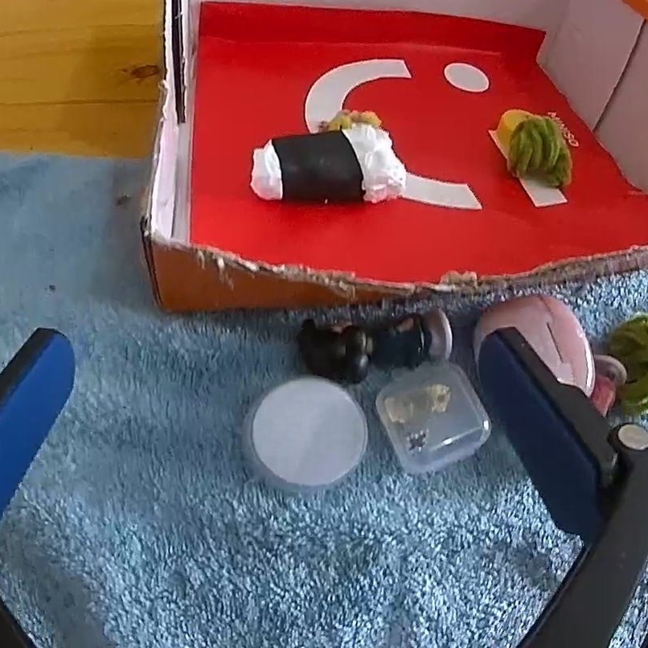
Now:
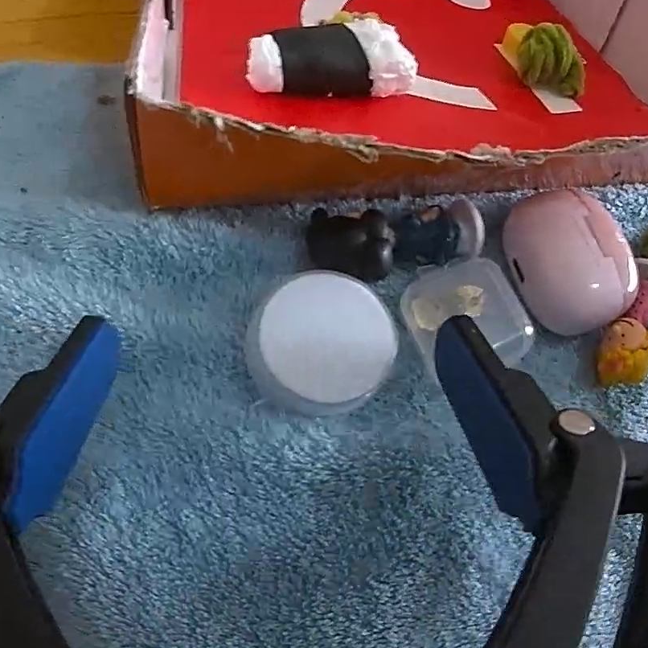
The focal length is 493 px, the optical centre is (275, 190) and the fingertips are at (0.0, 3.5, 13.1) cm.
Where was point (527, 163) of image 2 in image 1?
[492, 286]
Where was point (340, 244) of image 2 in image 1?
[324, 354]
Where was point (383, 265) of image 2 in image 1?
[360, 371]
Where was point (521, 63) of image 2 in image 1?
[511, 156]
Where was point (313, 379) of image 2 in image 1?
[296, 465]
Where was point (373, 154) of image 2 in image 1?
[350, 290]
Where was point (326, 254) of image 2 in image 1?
[313, 360]
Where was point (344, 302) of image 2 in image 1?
[325, 403]
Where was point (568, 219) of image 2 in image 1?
[532, 326]
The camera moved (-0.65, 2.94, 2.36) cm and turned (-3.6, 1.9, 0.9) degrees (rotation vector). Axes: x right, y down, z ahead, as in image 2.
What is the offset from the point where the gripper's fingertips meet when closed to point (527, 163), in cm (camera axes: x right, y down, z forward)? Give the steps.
Match in image 1: (492, 286)
Lens distortion: too large to triangulate
Depth ≈ 13.1 cm
Right of the camera ≈ 7.4 cm
Down from the camera ≈ -0.8 cm
Offset = (right, down, depth) − fingertips = (7.4, -0.8, 13.1) − (0.0, 3.5, 13.1) = (7.4, -4.3, 0.0) cm
Is that point where the fingertips would close? no
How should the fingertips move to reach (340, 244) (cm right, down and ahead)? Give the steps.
Match in image 1: (324, 354)
Lens distortion: too large to triangulate
Depth ≈ 13.9 cm
Right of the camera = (x − centre x) × depth ÷ focal length = (340 − 275) × 13.9 ÷ 493 = 1.8 cm
Down from the camera = (y − centre y) × depth ÷ focal length = (244 − 190) × 13.9 ÷ 493 = 1.5 cm
Offset = (right, down, depth) − fingertips = (1.8, 1.5, 13.9) − (0.0, 3.5, 13.1) = (1.8, -2.0, 0.8) cm
Is that point where the fingertips would close? maybe
